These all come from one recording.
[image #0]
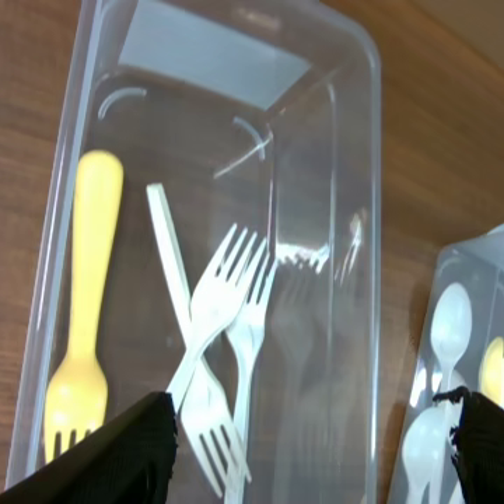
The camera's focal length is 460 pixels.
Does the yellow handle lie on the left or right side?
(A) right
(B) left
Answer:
B
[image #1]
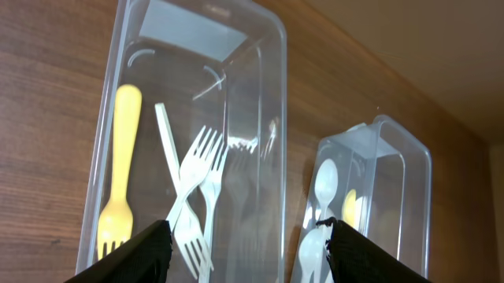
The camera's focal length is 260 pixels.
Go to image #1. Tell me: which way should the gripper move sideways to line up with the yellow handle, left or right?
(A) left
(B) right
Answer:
A
